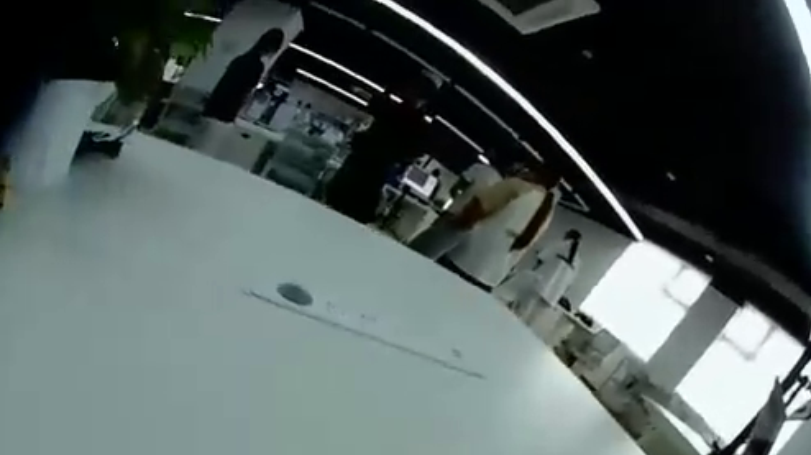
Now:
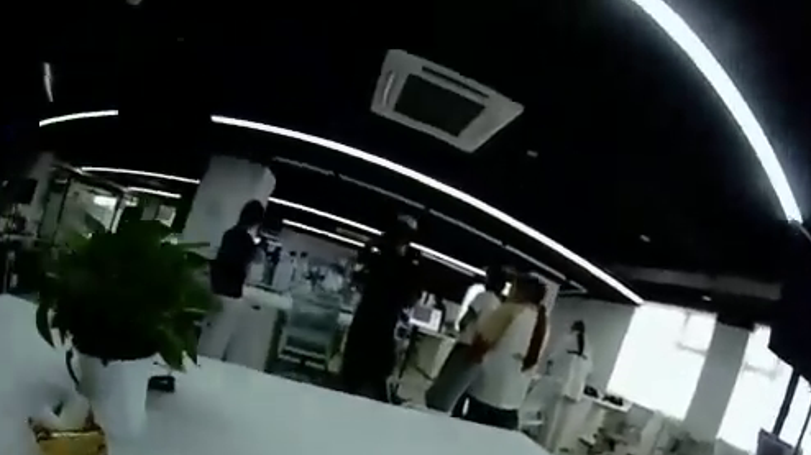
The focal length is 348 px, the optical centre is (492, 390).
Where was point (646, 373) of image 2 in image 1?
[624, 304]
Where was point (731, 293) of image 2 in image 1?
[735, 264]
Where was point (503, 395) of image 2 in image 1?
[483, 268]
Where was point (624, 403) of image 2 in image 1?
[594, 325]
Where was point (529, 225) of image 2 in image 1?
[553, 125]
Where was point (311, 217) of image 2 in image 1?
[328, 70]
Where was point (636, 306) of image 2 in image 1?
[633, 240]
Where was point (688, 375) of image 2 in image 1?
[665, 322]
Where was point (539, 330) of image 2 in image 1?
[540, 215]
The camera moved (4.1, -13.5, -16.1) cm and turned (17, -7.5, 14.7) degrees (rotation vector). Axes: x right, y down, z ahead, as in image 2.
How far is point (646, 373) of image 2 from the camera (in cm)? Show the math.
Same point in image 1: (624, 304)
Lens distortion: too large to triangulate
Depth: about 543.7 cm
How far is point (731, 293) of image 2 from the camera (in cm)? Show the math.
Same point in image 1: (735, 264)
Lens distortion: too large to triangulate
Depth: about 351.1 cm
